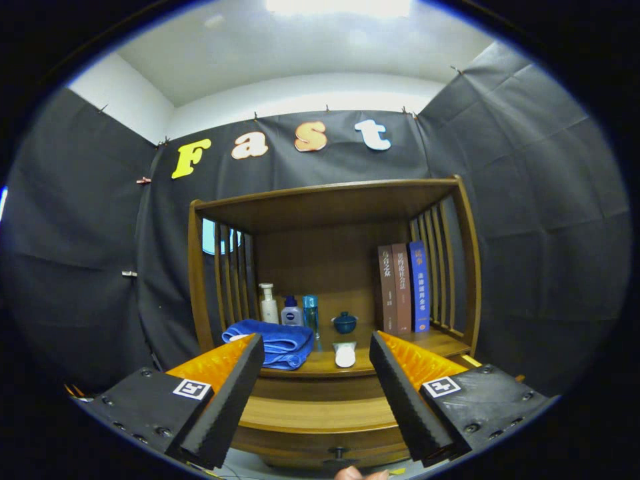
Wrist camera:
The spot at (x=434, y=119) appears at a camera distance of 1046 millimetres.
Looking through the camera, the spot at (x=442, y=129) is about 992 millimetres away.
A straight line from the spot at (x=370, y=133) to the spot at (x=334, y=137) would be 229 millimetres long.
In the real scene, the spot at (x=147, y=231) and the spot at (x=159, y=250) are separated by 188 millimetres, point to point.
